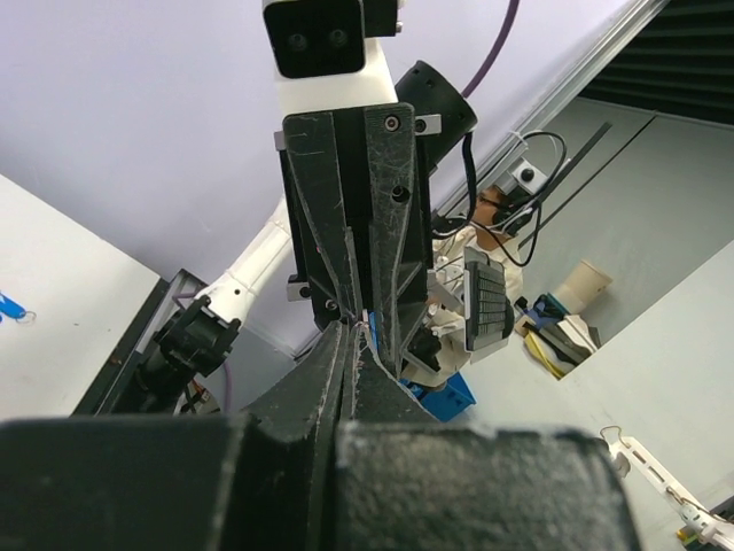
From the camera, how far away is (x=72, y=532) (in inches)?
1.15

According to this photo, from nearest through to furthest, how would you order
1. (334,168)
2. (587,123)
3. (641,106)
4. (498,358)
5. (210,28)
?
(334,168) < (210,28) < (498,358) < (641,106) < (587,123)

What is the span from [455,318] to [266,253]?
3.548 ft

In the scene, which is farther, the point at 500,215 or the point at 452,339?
the point at 452,339

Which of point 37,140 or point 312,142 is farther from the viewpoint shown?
point 37,140

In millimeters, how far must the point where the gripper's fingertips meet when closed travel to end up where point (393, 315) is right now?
32

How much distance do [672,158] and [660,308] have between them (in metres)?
1.449

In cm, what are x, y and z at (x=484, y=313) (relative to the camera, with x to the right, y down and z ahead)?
(20.6, 5.7, 77.4)

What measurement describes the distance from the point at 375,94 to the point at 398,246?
80 millimetres

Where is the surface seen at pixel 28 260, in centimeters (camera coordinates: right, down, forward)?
(-45.2, -2.8, 59.8)

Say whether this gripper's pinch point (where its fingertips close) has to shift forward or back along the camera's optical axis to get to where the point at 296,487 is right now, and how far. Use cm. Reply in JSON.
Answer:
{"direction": "back", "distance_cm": 9.8}

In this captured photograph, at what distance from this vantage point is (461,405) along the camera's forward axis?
2704mm

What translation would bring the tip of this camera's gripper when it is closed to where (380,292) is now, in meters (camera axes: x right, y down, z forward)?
(0.011, -0.013, 0.029)

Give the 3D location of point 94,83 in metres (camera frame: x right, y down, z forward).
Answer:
(-0.425, -0.310, 0.701)

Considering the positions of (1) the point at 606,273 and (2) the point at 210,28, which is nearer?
(2) the point at 210,28

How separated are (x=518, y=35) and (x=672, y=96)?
3390 mm

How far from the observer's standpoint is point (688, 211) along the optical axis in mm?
2810

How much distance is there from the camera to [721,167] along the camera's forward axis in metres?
2.839

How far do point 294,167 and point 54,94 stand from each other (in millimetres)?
722

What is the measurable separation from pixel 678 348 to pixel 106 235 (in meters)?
2.431

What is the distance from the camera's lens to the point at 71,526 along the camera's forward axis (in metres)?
0.029

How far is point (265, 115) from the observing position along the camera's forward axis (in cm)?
75.1

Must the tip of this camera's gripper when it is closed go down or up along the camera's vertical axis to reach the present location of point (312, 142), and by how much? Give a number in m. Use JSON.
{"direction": "up", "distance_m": 0.077}

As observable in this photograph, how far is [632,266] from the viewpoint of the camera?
112.79 inches

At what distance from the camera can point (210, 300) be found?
537 millimetres

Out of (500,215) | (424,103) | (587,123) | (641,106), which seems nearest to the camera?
(424,103)

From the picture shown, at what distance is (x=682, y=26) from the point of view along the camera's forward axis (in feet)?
9.087
